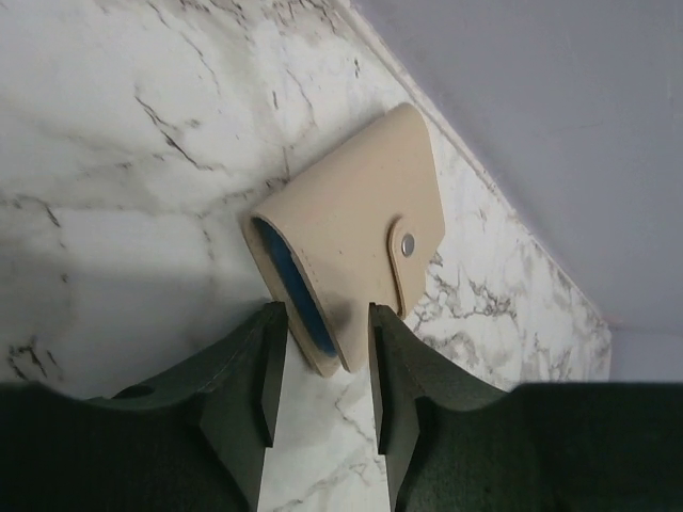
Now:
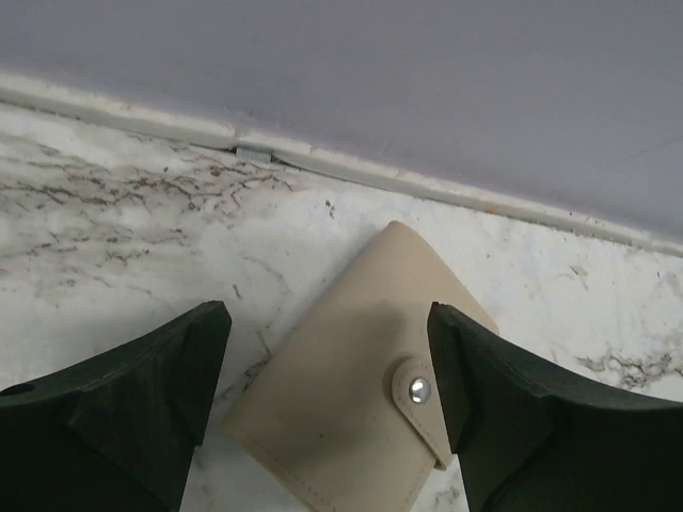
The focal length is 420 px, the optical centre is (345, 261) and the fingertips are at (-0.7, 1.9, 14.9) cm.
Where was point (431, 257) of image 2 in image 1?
[424, 147]
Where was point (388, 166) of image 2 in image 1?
[396, 60]
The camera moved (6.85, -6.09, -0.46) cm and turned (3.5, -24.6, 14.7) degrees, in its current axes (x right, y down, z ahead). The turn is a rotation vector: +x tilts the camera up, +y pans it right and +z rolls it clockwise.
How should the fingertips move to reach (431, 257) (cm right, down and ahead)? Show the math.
Match in image 1: (424, 147)
Lens distortion: small
Without the rotation = (424, 147) rotated by (-3.5, 24.6, -14.7) degrees = (599, 112)
Shift in x = 599 - 431 = 168 px
Pixels from centre = 599 - 345 = 254 px
Depth = (focal length · move right - pixels from centre · move ahead) / shift = (420 · 6.85 - 254 · (-0.46)) / 168 = (2877 - (-116.84)) / 168 = 2993.84 / 168 = 17.8 cm
Right of the camera = (x - centre x) · depth / focal length = (431 - 345) · 17.8 / 420 = 3.6 cm
Down from the camera = (y - centre y) · depth / focal length = (257 - 261) · 17.8 / 420 = -0.2 cm
Offset = (right, down, depth) - fingertips = (3.6, -0.2, 17.8) - (-0.7, 1.9, 14.9) = (4.3, -2.1, 2.9) cm
Is that point where the fingertips would close? no
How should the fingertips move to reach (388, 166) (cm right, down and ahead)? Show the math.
Match in image 1: (396, 60)
Lens distortion: small
Without the rotation = (396, 60) rotated by (-3.5, 24.6, -14.7) degrees = (536, 36)
Shift in x = 536 - 388 = 148 px
Pixels from centre = 536 - 345 = 191 px
Depth = (focal length · move right - pixels from centre · move ahead) / shift = (420 · 6.85 - 191 · (-0.46)) / 148 = (2877 - (-87.86)) / 148 = 2964.86 / 148 = 20.0 cm
Right of the camera = (x - centre x) · depth / focal length = (388 - 345) · 20.0 / 420 = 2.0 cm
Down from the camera = (y - centre y) · depth / focal length = (166 - 261) · 20.0 / 420 = -4.5 cm
Offset = (right, down, depth) - fingertips = (2.0, -4.5, 20.0) - (-0.7, 1.9, 14.9) = (2.7, -6.4, 5.1) cm
Is that point where the fingertips would close? no
